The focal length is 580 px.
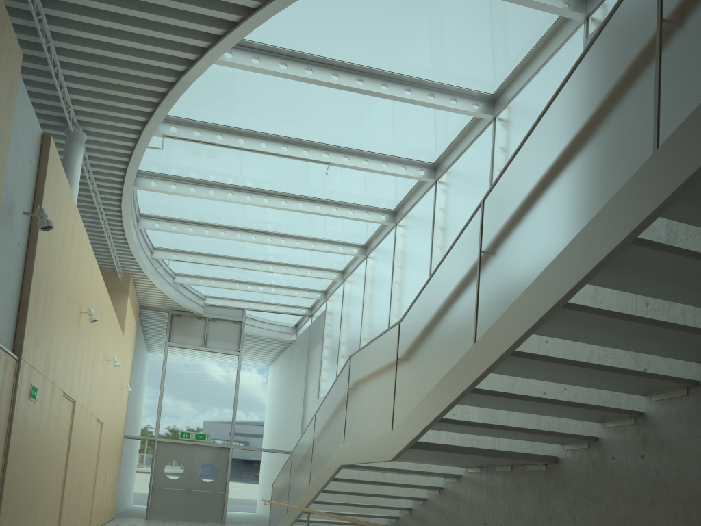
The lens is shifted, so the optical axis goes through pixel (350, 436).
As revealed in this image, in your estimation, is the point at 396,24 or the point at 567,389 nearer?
the point at 567,389

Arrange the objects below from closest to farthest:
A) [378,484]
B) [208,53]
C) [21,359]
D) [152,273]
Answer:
[21,359], [208,53], [378,484], [152,273]

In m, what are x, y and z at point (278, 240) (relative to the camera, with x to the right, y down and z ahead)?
(-1.44, -3.94, 11.63)

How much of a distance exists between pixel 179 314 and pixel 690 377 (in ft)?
46.4

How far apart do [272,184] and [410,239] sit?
244 centimetres

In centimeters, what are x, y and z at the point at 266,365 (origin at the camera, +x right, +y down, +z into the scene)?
(-239, -204, 1656)

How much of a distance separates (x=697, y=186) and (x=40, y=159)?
5.30 meters

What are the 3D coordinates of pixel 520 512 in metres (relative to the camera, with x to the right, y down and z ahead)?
(1.69, 0.75, 5.77)

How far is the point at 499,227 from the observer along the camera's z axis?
3.62 m

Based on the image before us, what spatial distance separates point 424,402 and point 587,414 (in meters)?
1.27

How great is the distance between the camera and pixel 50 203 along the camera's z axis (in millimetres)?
5482

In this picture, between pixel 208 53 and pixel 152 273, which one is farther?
pixel 152 273

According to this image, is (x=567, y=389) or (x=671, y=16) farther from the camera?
(x=567, y=389)

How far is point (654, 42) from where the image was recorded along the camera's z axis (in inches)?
97.8

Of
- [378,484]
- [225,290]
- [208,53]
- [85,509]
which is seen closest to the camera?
[208,53]

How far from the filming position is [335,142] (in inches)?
324

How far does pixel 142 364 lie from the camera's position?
15586mm

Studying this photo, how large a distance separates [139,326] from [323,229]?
6.78m

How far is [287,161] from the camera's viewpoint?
881 centimetres

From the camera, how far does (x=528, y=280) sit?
3.23 metres

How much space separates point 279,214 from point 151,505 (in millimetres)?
8543

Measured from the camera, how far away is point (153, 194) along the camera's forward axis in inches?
393

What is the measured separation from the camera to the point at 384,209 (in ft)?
34.1
